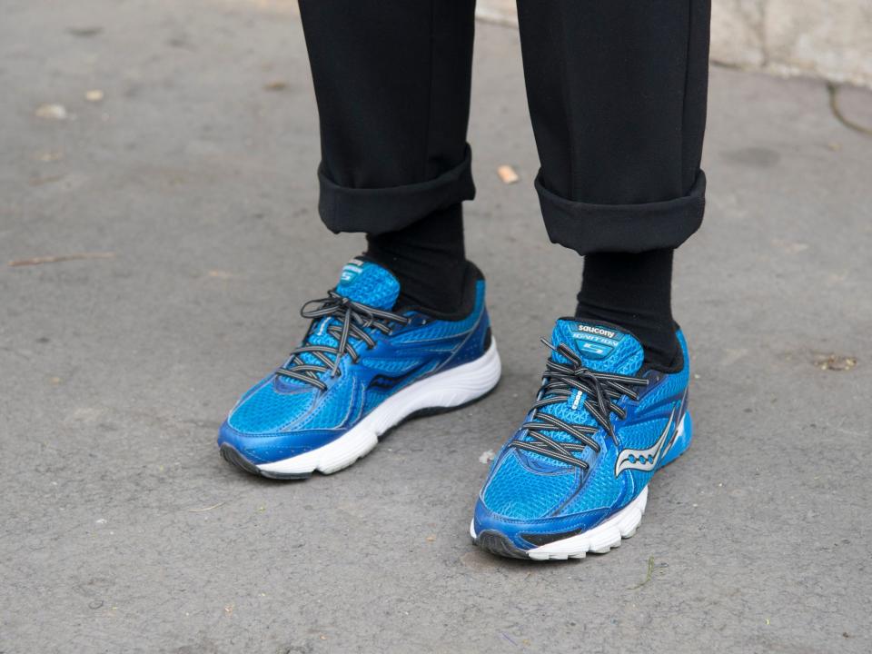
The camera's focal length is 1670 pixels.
In this image, the depth of the shoe sole located at x=384, y=418 is roughly 161 centimetres.
The z-distance from the camera to the black sock located at x=633, y=299 is 151 centimetres.
The rolled trouser cuff located at x=623, y=222 appears at a camera distance of 141 centimetres.
As far as I can tell, the spot at x=615, y=11 is 136 centimetres from the camera.
The camera sees the blue sneaker located at x=360, y=375 at a depth of 158 centimetres.
From the lens, the rubber outsole located at x=378, y=432 is about 160 centimetres away.
Along the camera's viewing axis, the spot at x=364, y=303 is 160 centimetres out.
As far as I can tell, the spot at x=71, y=513 is 151 centimetres from the camera.
